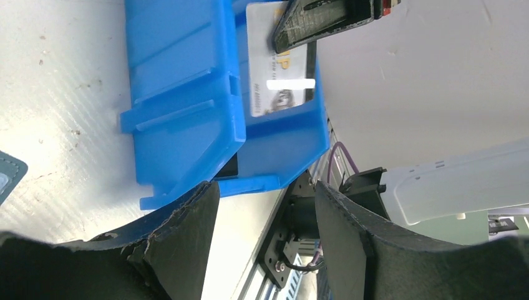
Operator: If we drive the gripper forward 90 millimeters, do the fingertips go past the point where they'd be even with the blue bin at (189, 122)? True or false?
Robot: true
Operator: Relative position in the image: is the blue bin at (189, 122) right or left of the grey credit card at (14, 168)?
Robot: right
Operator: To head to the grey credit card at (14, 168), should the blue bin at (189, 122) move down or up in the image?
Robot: down
